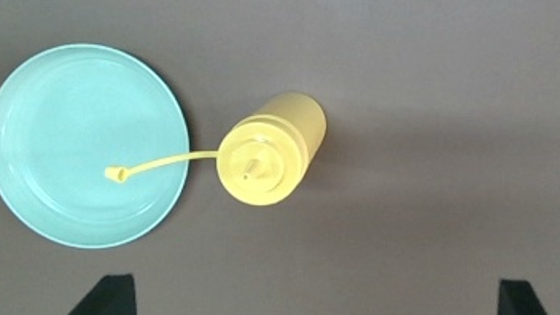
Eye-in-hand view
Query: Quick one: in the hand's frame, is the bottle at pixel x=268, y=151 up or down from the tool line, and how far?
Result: Down: 27 millimeters
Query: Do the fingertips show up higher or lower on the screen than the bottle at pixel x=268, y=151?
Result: Lower
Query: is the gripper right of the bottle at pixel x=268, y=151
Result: Yes
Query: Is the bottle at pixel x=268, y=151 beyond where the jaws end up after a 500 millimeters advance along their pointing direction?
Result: No
